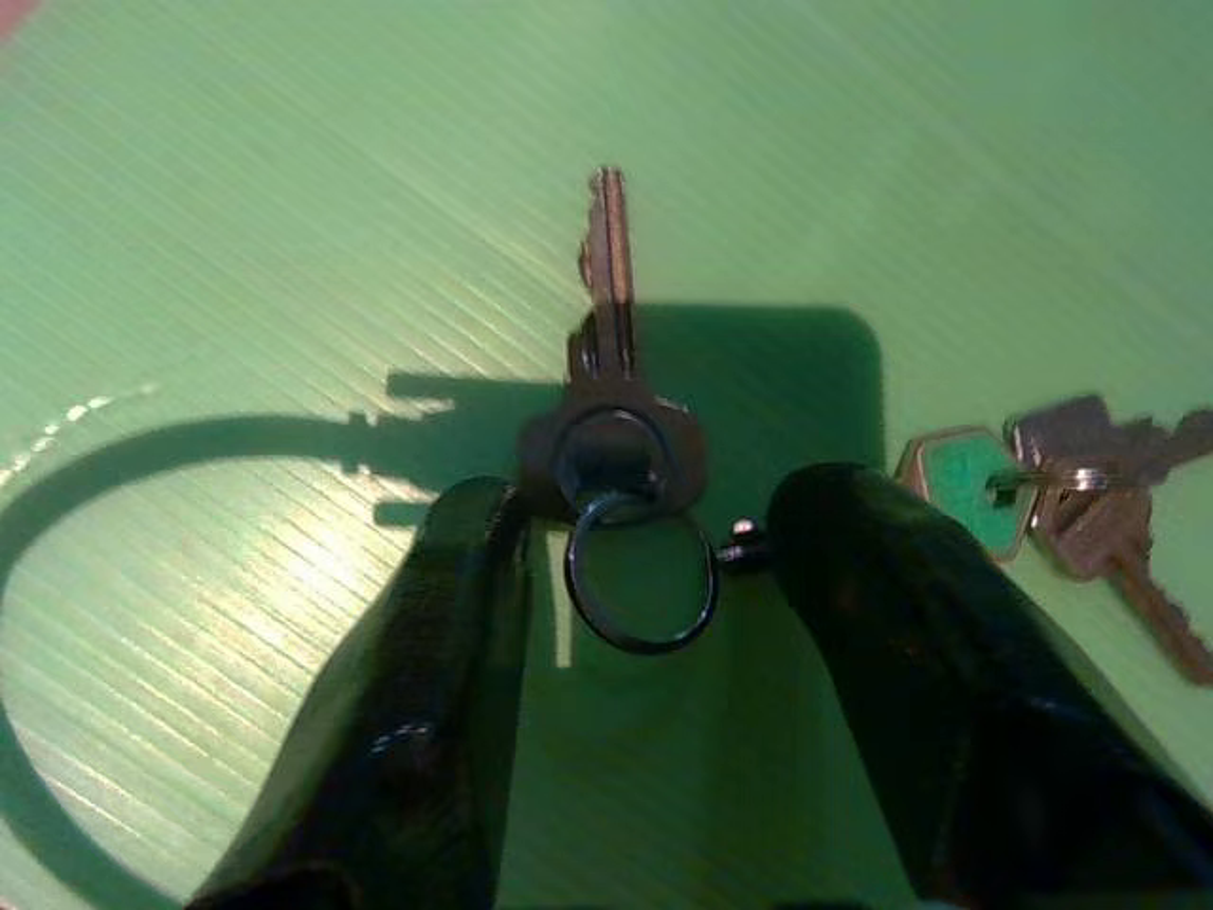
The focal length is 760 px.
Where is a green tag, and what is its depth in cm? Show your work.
Position in the image: (950, 465)
Opposite edges: (924, 436), (1027, 524)
Size in pixels = √((1027 - 924)² + (524 - 436)²) = 135 px
True size ≈ 2.0 cm
Depth = focal length · true size / size in pixels = 760 · 2.0 / 135 = 11.3 cm
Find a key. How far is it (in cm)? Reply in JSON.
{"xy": [616, 436], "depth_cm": 11.7}
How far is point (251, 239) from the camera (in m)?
0.112
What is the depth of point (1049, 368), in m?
0.121
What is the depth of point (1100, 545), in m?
0.112
